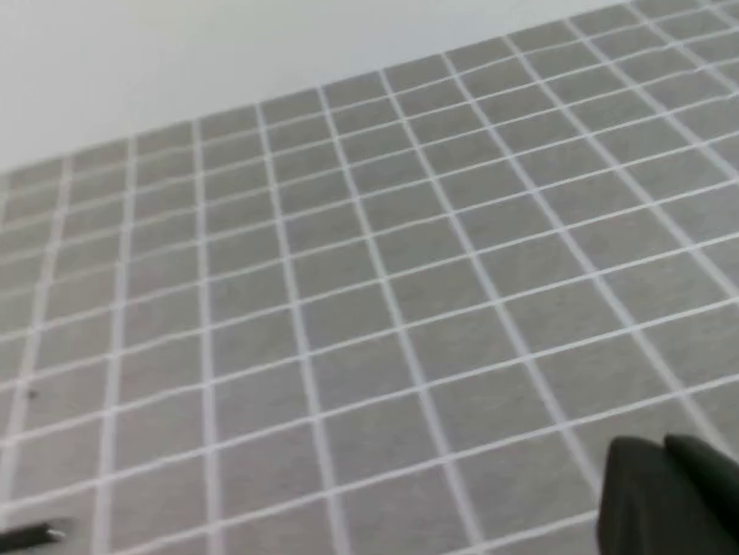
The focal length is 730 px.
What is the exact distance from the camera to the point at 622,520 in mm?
106

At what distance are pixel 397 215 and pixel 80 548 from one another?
24.6 centimetres

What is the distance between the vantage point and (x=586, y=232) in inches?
15.45

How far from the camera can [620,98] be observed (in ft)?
1.629

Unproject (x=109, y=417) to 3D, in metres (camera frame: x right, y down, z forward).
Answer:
(-0.122, 0.066, 0.345)

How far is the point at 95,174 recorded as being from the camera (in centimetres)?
54.7

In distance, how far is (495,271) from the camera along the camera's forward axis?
385 mm

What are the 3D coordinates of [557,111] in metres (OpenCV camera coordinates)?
(0.125, -0.110, 0.491)

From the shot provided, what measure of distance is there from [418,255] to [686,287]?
5.39 inches

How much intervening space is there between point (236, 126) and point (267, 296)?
20.2cm

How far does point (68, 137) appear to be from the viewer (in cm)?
54.1

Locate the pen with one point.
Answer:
(19, 539)

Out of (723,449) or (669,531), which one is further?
(723,449)

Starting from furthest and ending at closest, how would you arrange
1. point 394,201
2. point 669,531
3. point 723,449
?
1. point 394,201
2. point 723,449
3. point 669,531

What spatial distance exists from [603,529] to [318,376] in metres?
0.237

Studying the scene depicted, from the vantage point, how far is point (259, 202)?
0.485 m

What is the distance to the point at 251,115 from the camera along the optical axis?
563mm

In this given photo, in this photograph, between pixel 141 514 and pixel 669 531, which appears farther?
pixel 141 514
